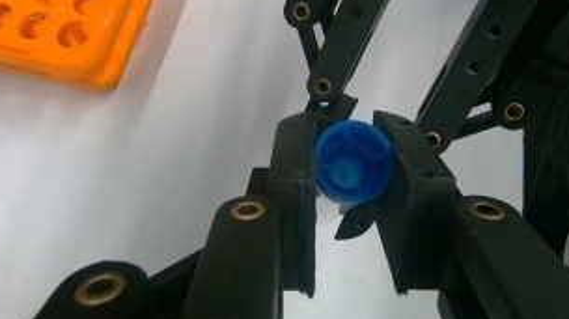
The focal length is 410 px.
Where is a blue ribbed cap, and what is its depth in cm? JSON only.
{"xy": [353, 163], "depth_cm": 9.4}
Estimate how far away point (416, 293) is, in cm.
24.0
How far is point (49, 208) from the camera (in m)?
0.24
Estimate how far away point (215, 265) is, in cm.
5.8
